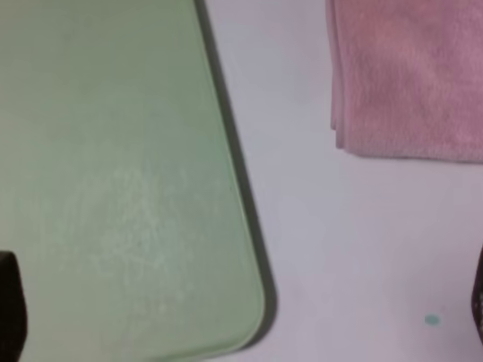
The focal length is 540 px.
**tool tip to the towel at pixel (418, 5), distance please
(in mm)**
287 millimetres

